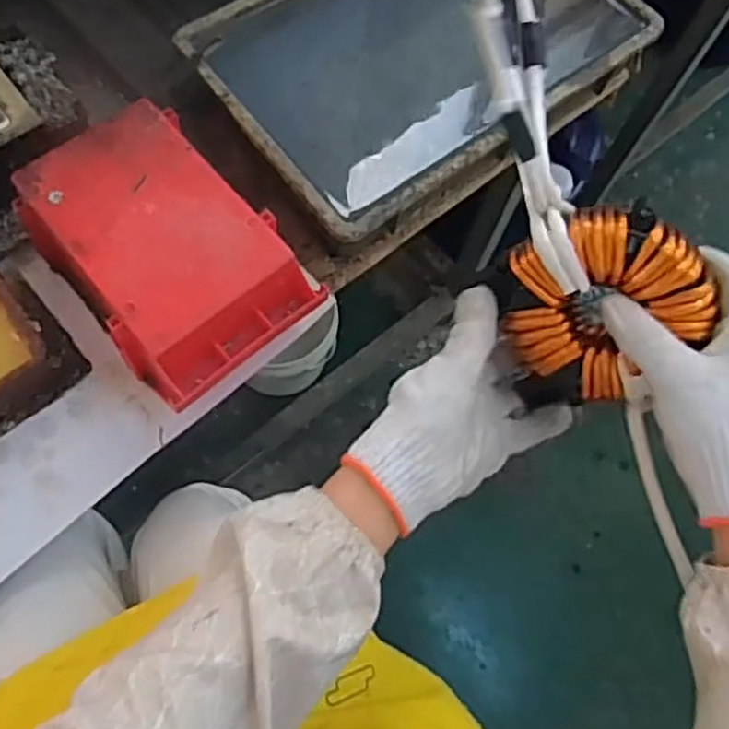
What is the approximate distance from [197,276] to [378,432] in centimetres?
20.7

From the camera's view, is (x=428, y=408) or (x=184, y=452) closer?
(x=428, y=408)

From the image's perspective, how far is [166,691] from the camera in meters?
0.37

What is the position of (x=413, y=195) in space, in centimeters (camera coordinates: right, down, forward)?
(4.3, -15.7, 66.3)

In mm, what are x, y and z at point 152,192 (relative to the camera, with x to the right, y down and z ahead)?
(-172, -141, 575)

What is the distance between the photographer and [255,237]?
0.57 metres

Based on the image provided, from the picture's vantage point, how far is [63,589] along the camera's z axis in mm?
636

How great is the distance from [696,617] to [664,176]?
1.54 meters

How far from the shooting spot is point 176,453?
139.6 cm

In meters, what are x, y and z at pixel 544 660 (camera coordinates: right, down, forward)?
(0.311, 0.508, 1.385)

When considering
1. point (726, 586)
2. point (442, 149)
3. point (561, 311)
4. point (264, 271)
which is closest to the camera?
point (726, 586)

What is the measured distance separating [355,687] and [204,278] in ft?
1.07

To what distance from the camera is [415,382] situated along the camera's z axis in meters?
0.44

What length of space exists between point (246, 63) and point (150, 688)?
617mm

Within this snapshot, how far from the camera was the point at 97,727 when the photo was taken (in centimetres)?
34.4

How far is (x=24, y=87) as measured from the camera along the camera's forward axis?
642 millimetres

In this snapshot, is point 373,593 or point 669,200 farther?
point 669,200

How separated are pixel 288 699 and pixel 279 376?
0.95 m

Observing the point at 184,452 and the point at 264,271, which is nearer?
the point at 264,271

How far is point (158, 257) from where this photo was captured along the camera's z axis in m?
0.56

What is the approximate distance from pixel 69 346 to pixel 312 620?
362 millimetres

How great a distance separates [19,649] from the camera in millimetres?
608

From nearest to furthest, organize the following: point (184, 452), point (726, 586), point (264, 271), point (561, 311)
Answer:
1. point (726, 586)
2. point (561, 311)
3. point (264, 271)
4. point (184, 452)
